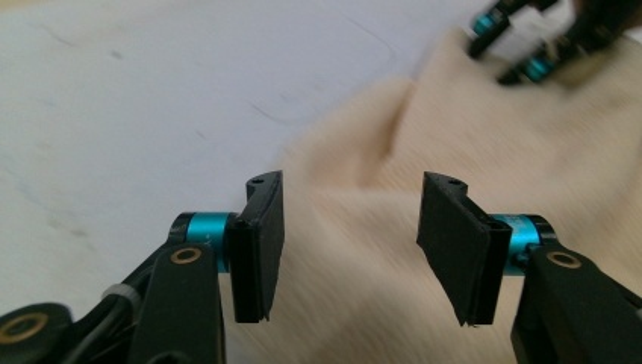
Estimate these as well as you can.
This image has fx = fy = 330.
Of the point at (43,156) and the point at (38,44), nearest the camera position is the point at (43,156).
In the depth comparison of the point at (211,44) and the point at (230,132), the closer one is the point at (230,132).
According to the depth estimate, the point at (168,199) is 17.3 cm from the camera.
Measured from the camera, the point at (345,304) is 13.7 cm away.
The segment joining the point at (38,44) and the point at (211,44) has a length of 11.2 cm.
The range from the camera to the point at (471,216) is 7.7 cm.
